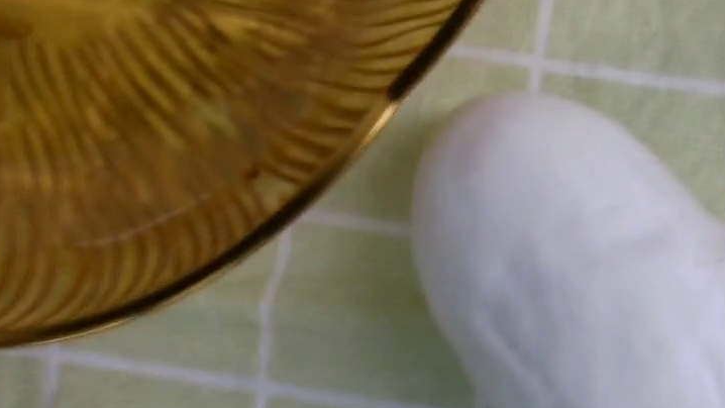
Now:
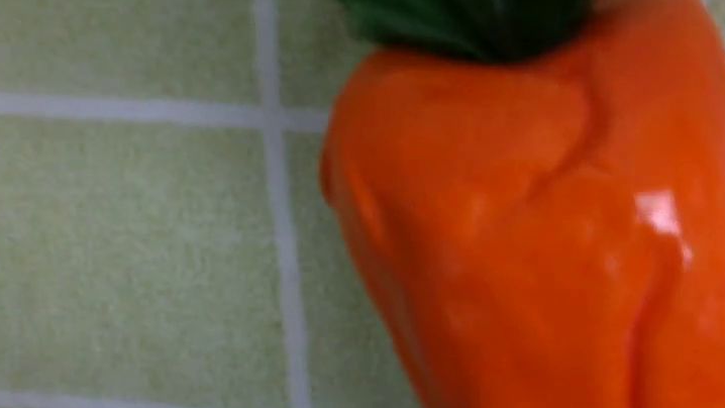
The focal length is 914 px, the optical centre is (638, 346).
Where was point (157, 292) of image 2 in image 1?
[684, 3]
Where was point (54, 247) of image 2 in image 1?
out of view
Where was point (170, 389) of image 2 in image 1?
[675, 64]
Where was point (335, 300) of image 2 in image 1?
out of view
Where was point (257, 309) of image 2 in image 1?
out of view
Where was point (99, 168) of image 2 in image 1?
out of view
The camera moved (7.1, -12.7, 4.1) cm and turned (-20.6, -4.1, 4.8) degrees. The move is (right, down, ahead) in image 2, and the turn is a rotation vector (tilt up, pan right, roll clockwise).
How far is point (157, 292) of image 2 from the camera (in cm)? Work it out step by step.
Match in image 1: (684, 3)
Lens distortion: small
Corrected for the turn = (684, 3) rotated by (20.6, 4.1, -4.8) degrees = (718, -464)
Parallax in y = -464 - 292 = -756 px
Pixels from centre = -464 - 346 = -810 px
Depth = (focal length × move down - pixels from centre × move ahead) / parallax = (914 × (-12.7) - (-810) × 4.1) / (-756) = (-11607.8 - (-3321)) / (-756) = -8286.8 / (-756) = 11.0 cm
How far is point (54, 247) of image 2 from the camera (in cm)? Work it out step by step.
Match in image 1: out of view, so can't triangulate
Depth by eye ≈ 10.9 cm
